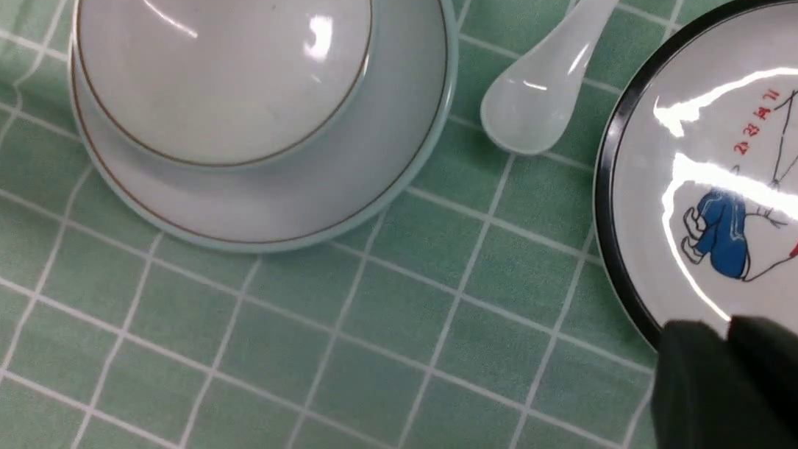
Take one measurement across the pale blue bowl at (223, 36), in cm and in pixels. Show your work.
Actual size: about 12.8 cm
Edges: (76, 44), (374, 44)
Size in pixels = 374 - 76 = 298 px
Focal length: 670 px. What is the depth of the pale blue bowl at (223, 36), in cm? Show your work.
Distance from the camera = focal length * actual size / size in pixels = 670 * 12.8 / 298 = 28.8 cm
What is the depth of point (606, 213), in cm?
30.0
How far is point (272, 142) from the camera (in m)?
0.279
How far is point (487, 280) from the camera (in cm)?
31.5
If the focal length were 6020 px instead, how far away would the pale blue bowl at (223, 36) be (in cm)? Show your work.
Distance from the camera = focal length * actual size / size in pixels = 6020 * 12.8 / 298 = 258.6 cm
